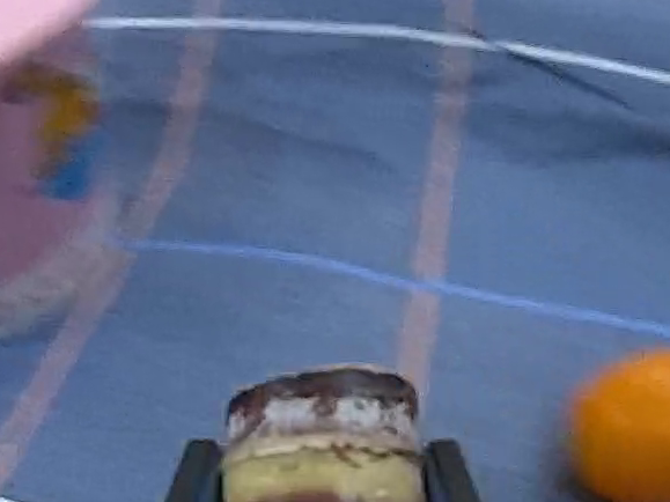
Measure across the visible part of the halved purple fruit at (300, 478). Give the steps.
Real size ≈ 3.0 cm
Edge pixels: (222, 478), (422, 478)
Apparent size = 422 - 222 = 200 px
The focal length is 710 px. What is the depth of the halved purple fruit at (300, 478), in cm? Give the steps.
Depth = focal length × real size / apparent size = 710 × 3.0 / 200 = 10.7 cm
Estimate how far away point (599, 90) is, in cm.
21.7
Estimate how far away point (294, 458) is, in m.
0.10
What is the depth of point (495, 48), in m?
0.22
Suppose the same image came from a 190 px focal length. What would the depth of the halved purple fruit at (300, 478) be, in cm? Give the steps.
Depth = focal length × real size / apparent size = 190 × 3.0 / 200 = 2.9 cm
